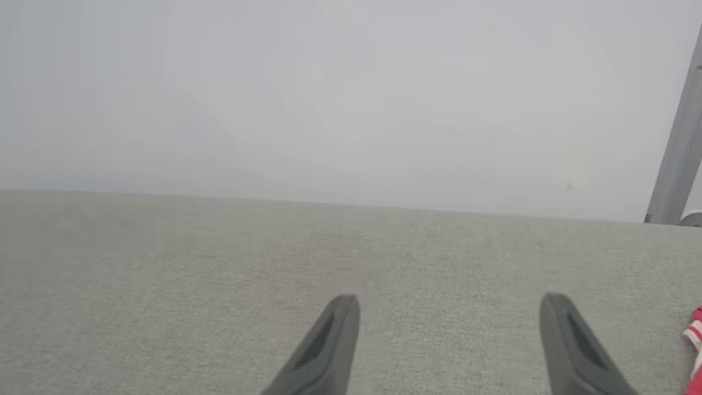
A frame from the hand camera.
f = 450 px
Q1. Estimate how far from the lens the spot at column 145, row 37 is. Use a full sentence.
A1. The range from the camera to the spot at column 145, row 37 is 23.7 in.

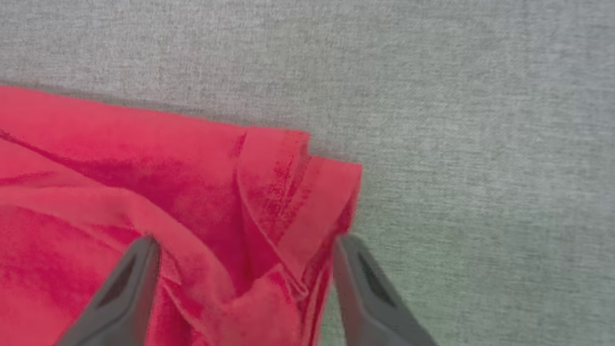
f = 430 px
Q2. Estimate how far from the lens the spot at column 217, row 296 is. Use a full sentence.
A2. The range from the camera to the spot at column 217, row 296 is 5.0 in.

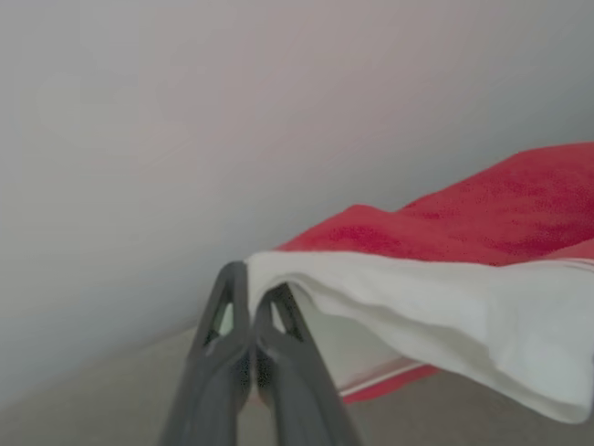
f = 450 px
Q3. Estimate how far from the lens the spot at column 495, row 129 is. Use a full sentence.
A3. The range from the camera to the spot at column 495, row 129 is 18.3 in.

